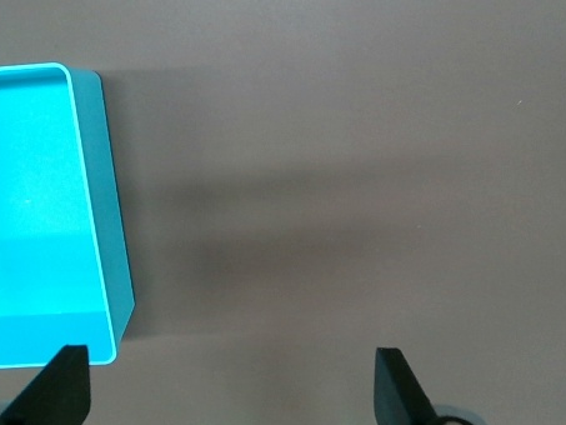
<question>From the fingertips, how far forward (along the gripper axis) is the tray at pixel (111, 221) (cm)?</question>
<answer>38.3cm</answer>
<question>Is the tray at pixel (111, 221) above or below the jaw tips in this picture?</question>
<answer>above</answer>
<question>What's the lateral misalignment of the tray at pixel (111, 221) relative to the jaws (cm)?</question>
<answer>left by 16.4cm</answer>
